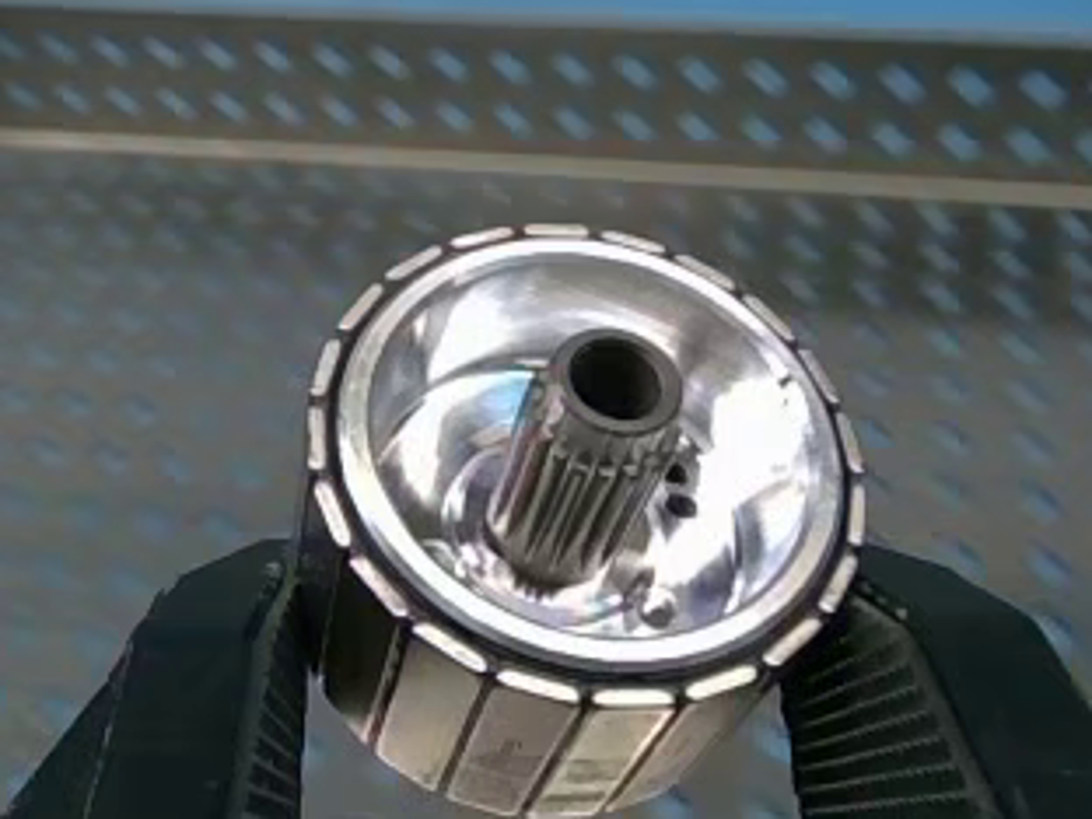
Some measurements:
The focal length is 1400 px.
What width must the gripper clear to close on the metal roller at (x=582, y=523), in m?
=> about 0.035 m
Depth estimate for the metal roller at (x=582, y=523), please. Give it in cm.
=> about 8.6 cm
